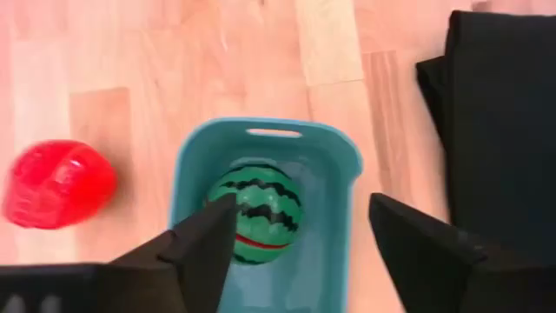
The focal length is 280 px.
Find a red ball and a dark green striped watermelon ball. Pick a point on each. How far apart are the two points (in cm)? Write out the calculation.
Red ball: at (57, 182), depth ≈ 16.4 cm
Dark green striped watermelon ball: at (253, 213), depth ≈ 15.4 cm
Difference in the image plane ≈ 11.7 cm
Depth difference = 16.4 - 15.4 = 1.0 cm
Straight-line distance = √(difference in the image plane² + depth difference²) = √(11.7² + 1.0²) = 11.7 cm
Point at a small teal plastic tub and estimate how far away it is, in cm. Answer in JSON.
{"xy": [334, 152], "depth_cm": 17.3}
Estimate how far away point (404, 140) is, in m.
0.210
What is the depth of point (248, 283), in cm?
20.1
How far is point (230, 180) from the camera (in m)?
0.161
